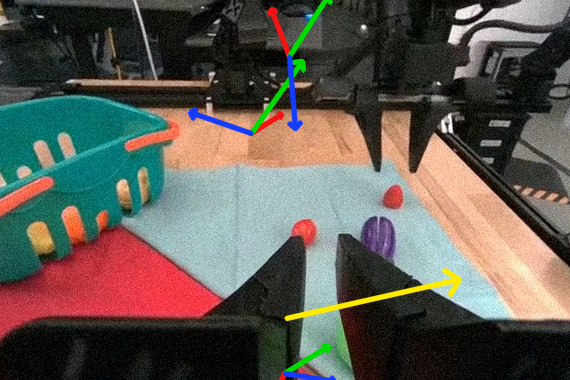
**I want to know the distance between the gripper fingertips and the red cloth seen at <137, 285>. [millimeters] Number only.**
233

